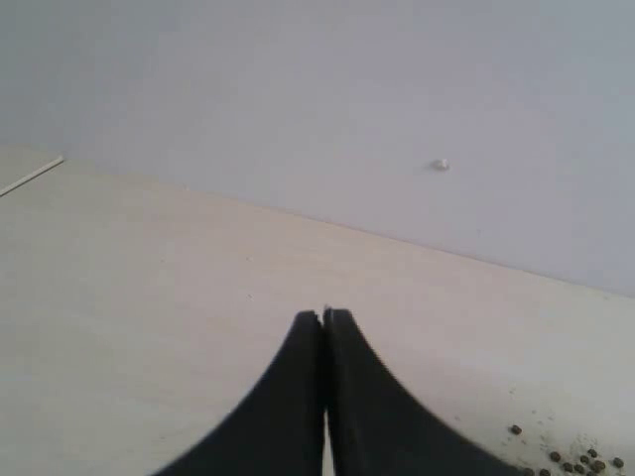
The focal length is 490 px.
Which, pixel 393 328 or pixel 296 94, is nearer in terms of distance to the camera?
pixel 393 328

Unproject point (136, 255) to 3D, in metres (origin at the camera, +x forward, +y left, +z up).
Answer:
(0.518, 0.189, -0.042)

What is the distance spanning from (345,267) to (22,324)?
1.120 ft

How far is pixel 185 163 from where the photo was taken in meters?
0.682

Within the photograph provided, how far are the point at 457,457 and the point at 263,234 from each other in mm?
573

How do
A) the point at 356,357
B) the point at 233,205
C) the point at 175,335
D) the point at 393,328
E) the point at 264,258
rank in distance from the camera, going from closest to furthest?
the point at 356,357
the point at 175,335
the point at 393,328
the point at 264,258
the point at 233,205

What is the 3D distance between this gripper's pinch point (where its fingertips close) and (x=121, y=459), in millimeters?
255

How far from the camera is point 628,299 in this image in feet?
2.323

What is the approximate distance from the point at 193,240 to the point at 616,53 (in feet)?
1.768

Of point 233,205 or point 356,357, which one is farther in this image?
point 233,205

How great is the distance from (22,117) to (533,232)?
28.40 inches

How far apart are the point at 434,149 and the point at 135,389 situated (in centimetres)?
45.8

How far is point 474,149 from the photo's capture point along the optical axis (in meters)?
0.639

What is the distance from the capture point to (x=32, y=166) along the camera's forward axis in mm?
646

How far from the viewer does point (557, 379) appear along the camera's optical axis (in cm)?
49.4

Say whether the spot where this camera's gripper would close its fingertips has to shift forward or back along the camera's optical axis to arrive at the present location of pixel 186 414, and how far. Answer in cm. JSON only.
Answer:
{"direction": "forward", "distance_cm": 23.0}

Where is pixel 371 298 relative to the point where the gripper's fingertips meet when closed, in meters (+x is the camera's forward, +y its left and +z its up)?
(0.428, -0.061, -0.061)

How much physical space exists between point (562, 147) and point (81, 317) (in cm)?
58.1

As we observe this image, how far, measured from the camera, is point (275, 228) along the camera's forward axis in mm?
650

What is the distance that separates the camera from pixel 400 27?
0.578m

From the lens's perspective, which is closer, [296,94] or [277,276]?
[277,276]

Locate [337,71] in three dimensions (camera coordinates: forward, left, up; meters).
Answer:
(0.607, -0.027, 0.179)

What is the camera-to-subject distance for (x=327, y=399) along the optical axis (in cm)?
9.9

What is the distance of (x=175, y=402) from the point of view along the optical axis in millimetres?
357

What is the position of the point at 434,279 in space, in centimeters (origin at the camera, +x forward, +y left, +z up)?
(62.8, -15.2, -8.1)

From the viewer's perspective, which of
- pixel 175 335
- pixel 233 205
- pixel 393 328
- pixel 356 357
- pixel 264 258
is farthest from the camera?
pixel 233 205

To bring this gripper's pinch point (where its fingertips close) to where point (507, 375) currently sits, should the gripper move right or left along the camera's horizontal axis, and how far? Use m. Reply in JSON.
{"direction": "right", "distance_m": 0.185}
